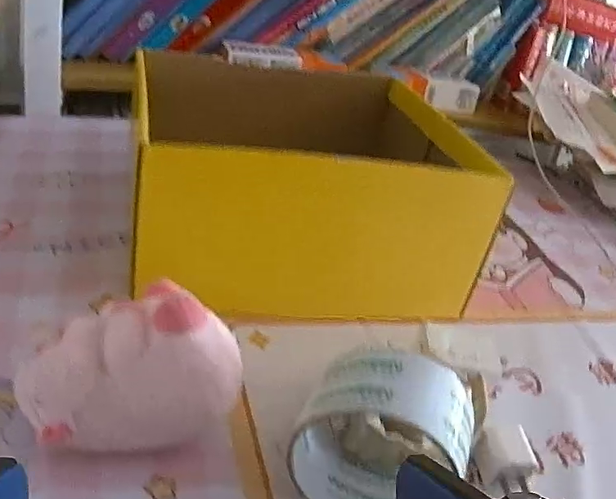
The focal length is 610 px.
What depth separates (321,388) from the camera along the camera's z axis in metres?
0.269

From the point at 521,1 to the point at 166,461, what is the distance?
791mm

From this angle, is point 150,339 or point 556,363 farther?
point 556,363

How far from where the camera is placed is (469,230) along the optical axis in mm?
398

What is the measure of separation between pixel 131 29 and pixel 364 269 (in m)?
0.468

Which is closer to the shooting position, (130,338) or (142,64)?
(130,338)

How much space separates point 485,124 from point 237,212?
21.62 inches

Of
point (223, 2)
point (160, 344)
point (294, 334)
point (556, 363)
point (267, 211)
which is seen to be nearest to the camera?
point (160, 344)

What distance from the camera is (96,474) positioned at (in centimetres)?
26.7

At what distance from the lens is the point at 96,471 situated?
26.8 cm

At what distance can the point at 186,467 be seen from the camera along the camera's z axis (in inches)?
11.20

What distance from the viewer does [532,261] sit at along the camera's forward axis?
0.562m

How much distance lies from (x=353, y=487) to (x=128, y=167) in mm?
373

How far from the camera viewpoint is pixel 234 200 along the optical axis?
342 millimetres

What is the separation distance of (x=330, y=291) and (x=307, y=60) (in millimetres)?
402

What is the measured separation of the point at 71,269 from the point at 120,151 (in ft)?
0.673

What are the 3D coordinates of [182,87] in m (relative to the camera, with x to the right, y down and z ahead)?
(-0.104, -0.141, 0.507)

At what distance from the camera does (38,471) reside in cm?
25.9

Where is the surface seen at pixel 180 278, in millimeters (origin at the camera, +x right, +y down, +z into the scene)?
(-77, 17, 365)

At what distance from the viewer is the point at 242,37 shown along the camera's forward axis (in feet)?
2.370

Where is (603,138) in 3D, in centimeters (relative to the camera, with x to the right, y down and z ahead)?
(37.1, -14.4, 69.3)

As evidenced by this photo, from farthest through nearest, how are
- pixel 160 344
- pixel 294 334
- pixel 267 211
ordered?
pixel 294 334 → pixel 267 211 → pixel 160 344

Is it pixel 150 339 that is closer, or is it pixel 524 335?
pixel 150 339
